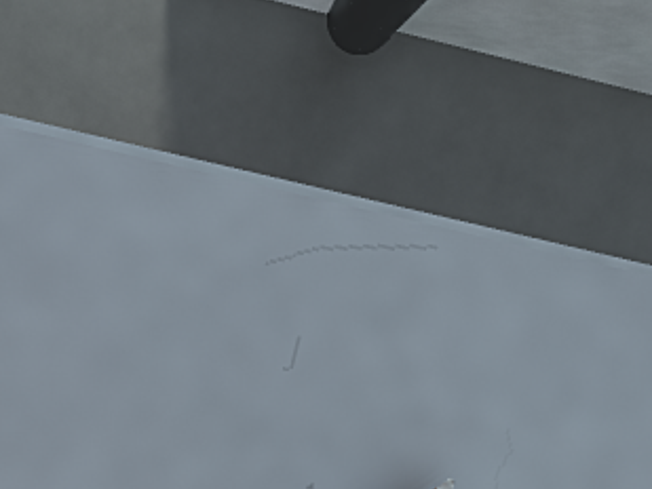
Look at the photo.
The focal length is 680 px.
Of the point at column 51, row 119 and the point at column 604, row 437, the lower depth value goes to the point at column 604, row 437.
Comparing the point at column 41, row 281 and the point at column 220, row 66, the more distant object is the point at column 220, row 66.
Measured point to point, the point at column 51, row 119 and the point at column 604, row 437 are 92 cm apart.
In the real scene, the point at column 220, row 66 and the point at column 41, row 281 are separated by 87 cm, point to point.
